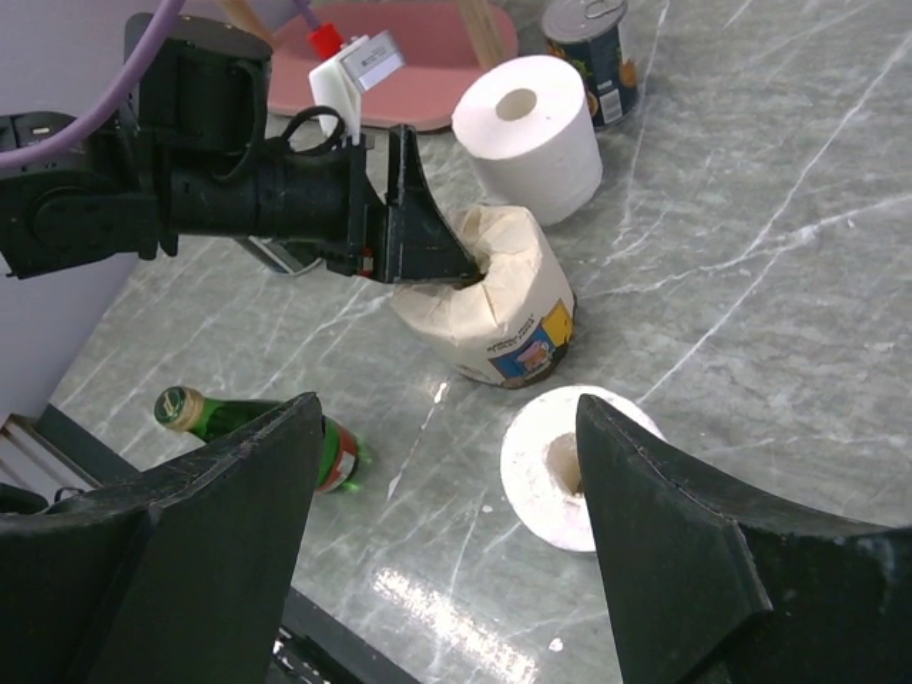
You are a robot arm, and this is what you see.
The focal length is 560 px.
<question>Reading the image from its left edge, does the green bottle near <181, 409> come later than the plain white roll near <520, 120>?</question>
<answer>No</answer>
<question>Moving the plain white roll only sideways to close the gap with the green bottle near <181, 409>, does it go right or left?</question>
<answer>Left</answer>
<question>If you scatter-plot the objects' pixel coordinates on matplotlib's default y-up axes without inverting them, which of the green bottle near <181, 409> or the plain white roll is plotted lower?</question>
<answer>The plain white roll</answer>
